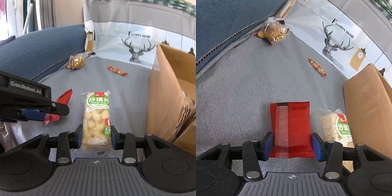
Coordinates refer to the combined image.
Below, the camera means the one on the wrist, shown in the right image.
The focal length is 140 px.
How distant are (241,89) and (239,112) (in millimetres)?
42

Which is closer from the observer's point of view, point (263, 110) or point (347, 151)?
point (347, 151)

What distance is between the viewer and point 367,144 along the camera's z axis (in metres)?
0.23

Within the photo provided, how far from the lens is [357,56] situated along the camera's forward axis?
58.7cm

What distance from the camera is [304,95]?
0.28 meters

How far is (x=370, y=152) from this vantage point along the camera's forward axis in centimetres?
7.9

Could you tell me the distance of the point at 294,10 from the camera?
495 mm

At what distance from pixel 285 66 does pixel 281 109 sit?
0.512 feet

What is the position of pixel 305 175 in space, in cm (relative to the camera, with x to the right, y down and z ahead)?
(0.6, 3.9, 6.1)

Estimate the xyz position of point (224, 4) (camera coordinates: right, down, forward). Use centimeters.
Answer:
(-8.0, -11.1, 11.4)

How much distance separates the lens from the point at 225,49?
0.20m

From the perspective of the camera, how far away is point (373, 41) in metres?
0.56

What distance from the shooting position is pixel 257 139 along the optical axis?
16.6 centimetres

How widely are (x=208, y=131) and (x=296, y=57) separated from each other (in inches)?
11.28

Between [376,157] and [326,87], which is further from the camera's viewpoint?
[326,87]

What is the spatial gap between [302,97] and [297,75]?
0.06 meters

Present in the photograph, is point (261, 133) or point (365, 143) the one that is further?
point (365, 143)
